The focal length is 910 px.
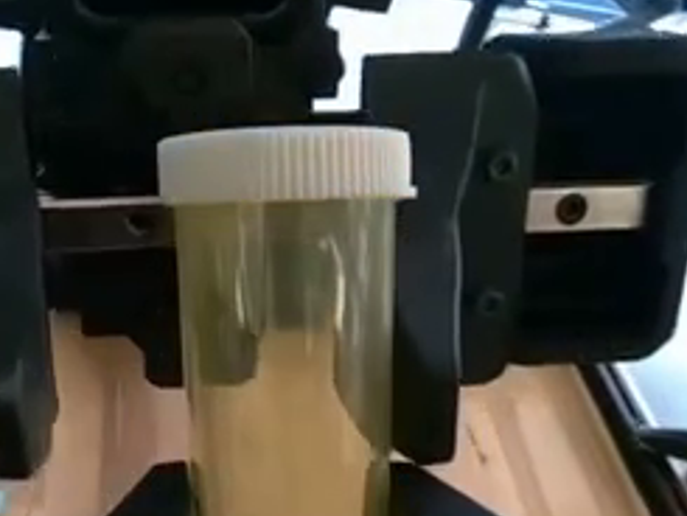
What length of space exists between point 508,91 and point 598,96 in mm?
23

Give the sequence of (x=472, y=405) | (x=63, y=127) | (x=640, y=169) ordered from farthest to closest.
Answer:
(x=472, y=405) > (x=640, y=169) > (x=63, y=127)

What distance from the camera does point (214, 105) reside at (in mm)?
172

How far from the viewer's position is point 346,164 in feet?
0.305

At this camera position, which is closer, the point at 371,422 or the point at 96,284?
the point at 371,422

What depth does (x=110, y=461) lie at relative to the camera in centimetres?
53.5

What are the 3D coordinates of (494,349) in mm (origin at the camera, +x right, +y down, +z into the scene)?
(27, 17, 171)

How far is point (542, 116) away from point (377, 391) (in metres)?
0.092

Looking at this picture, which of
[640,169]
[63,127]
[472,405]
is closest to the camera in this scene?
[63,127]

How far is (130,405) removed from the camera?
0.576 meters

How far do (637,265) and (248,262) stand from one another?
98 millimetres

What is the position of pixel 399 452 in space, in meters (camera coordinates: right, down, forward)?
(0.007, 0.025, 0.116)

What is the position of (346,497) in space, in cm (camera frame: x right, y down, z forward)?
(0.0, 2.6, 9.7)

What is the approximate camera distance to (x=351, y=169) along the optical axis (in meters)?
0.093

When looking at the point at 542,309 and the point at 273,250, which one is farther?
the point at 542,309

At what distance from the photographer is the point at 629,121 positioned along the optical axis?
7.09 inches

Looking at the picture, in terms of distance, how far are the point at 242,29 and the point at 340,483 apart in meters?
0.107

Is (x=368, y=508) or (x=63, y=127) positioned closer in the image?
(x=368, y=508)

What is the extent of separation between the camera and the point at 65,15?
0.554 ft

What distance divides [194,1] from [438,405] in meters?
0.100

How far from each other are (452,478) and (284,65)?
0.472 m

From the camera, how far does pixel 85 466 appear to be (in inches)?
20.69

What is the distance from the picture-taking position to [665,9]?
3.579 m
